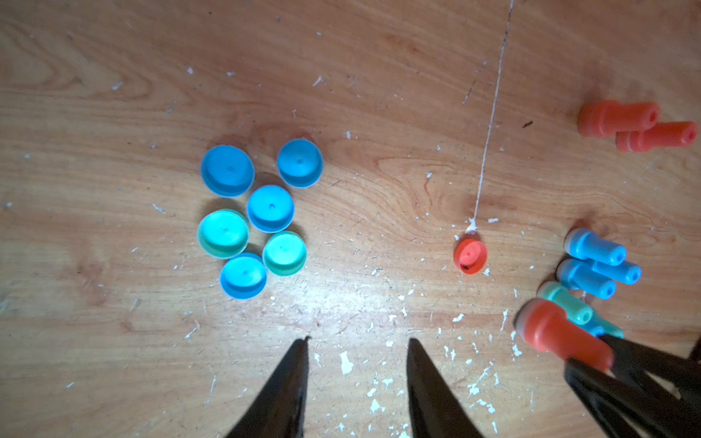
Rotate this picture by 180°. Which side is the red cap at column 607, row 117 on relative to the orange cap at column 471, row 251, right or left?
left
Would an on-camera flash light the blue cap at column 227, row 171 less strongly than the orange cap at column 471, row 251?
no
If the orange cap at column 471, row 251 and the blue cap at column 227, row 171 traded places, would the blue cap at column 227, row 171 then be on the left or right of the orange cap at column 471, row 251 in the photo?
right
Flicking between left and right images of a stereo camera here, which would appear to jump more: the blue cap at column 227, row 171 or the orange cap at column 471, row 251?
the blue cap
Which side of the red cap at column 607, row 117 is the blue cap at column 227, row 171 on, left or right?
left
